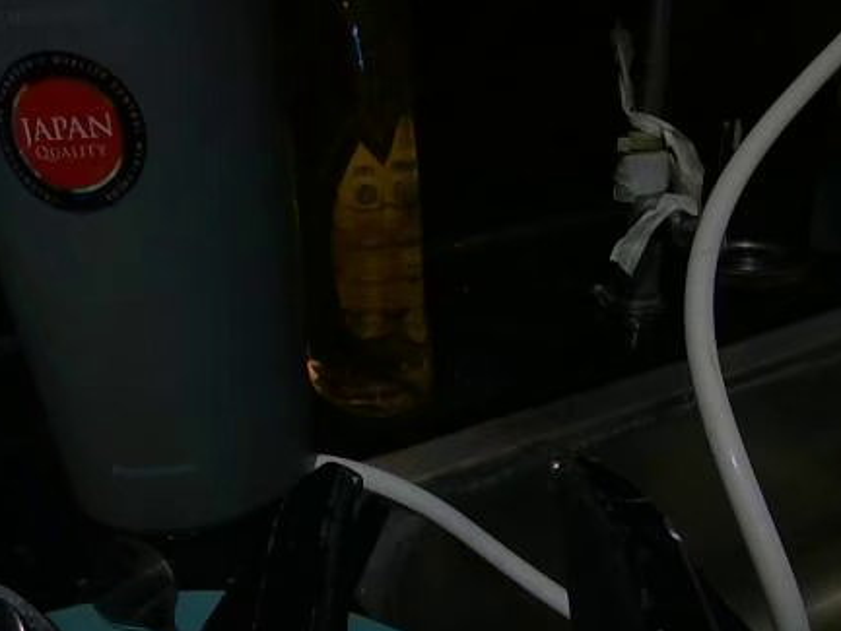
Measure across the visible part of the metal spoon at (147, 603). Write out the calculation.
Real size ≈ 2.2 cm
Edge pixels: (133, 629), (170, 565)
Apparent size = sqrt((170 - 133)^2 + (629 - 565)^2) = 74 px
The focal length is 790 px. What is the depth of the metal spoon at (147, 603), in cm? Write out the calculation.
Distance from the camera = focal length * real size / apparent size = 790 * 2.2 / 74 = 23.5 cm
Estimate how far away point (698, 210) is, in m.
0.452
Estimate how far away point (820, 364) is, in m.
0.506
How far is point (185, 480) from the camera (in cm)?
31.5
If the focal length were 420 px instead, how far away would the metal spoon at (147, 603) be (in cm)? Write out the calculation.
Distance from the camera = focal length * real size / apparent size = 420 * 2.2 / 74 = 12.5 cm
